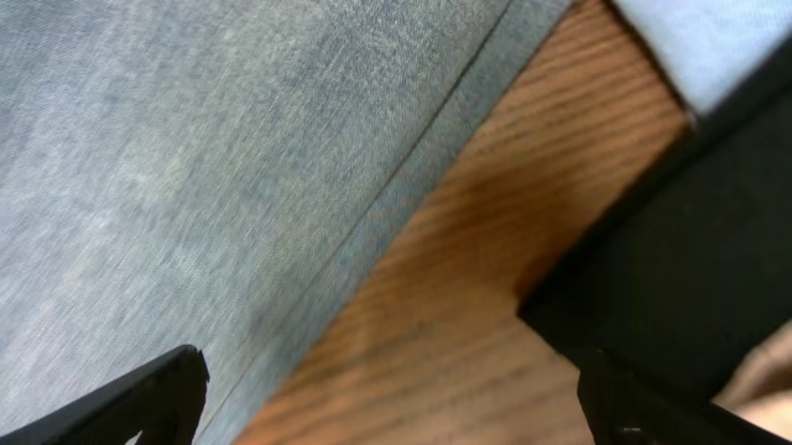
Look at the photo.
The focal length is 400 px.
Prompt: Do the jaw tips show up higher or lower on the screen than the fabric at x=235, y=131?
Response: lower

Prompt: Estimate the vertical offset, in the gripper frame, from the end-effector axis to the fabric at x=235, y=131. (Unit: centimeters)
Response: 4.3 up

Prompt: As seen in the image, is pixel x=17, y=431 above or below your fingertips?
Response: below

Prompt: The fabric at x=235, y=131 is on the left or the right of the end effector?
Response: left

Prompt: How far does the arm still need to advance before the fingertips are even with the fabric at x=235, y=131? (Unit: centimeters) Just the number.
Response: 6.2

